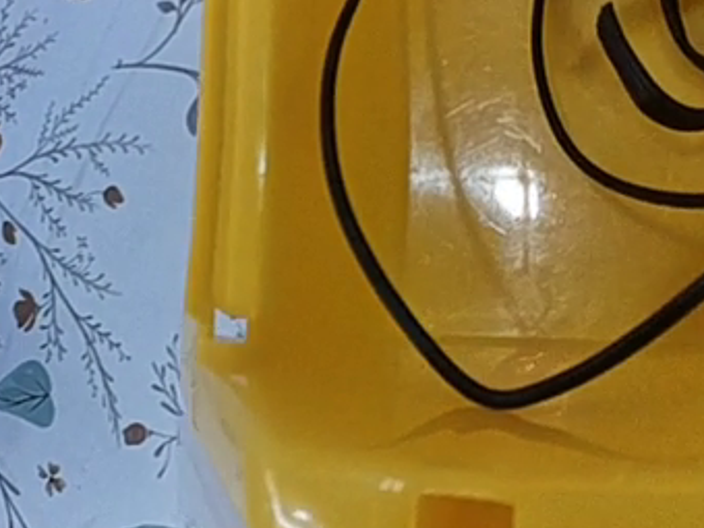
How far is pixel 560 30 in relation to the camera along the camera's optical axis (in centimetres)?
11.8

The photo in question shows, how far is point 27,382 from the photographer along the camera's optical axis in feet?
0.613

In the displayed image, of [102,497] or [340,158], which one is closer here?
[340,158]

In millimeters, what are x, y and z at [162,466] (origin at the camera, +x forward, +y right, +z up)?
(165, -45, -50)

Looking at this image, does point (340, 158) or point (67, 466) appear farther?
point (67, 466)

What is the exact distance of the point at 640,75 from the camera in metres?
0.108

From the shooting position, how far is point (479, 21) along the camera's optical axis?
123mm

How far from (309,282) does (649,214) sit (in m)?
0.059

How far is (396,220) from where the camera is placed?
0.125 m

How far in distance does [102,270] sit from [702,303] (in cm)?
13.9

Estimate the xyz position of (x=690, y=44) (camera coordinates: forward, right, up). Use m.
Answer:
(0.108, 0.059, 0.036)

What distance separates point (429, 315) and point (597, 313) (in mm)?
30

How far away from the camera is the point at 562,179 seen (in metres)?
0.118

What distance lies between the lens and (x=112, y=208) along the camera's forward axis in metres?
0.173

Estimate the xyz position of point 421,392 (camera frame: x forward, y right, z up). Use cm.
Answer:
(12.1, 1.2, -2.2)

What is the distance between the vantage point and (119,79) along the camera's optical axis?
17.3 cm

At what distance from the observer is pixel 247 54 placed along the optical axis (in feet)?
0.300

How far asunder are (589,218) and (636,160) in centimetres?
1.3

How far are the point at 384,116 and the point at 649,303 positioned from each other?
5.6cm

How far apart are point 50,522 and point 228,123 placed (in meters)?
0.148

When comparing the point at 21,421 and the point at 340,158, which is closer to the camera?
the point at 340,158
